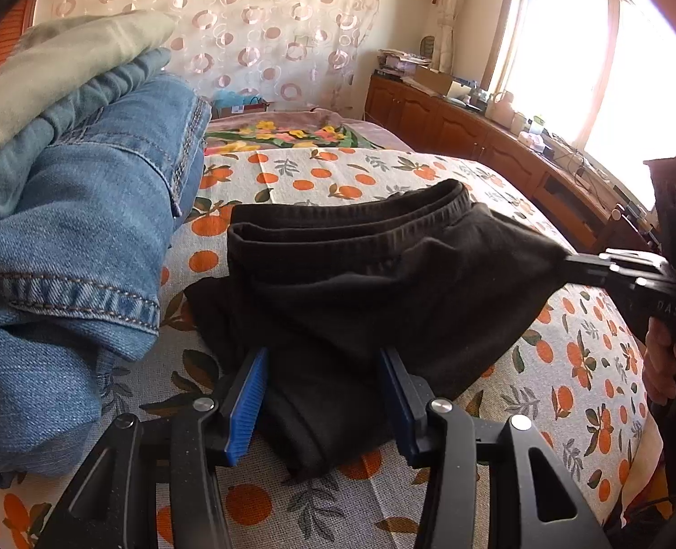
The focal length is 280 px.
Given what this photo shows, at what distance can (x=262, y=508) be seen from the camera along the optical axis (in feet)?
0.26

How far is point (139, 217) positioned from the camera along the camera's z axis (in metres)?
0.07

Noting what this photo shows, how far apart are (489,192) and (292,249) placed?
1.097ft

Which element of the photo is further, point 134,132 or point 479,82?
point 479,82

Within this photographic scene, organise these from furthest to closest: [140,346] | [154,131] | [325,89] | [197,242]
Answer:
[325,89]
[197,242]
[154,131]
[140,346]

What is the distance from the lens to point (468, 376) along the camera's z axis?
122mm

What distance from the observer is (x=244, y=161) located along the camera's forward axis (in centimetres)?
25.6

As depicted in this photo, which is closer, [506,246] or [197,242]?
[506,246]

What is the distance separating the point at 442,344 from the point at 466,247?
48 millimetres

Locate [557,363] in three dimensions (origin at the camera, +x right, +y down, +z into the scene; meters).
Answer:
(0.174, 0.067, 0.161)

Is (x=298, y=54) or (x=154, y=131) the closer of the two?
(x=154, y=131)

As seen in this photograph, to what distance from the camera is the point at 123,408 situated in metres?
0.09

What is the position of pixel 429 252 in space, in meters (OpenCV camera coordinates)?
(0.042, -0.010, 0.123)

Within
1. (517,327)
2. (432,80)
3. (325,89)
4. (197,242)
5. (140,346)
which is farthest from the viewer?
(325,89)

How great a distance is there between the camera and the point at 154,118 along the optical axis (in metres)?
0.10

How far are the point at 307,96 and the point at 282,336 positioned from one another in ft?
6.74

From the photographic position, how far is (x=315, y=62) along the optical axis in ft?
5.01

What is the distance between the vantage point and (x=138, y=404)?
0.314 feet

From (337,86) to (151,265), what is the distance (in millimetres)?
2157

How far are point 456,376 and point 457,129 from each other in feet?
5.39

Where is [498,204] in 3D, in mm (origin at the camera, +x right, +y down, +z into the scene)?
(214, -94, 318)

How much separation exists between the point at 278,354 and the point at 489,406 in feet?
0.40

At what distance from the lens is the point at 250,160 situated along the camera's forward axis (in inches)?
10.17
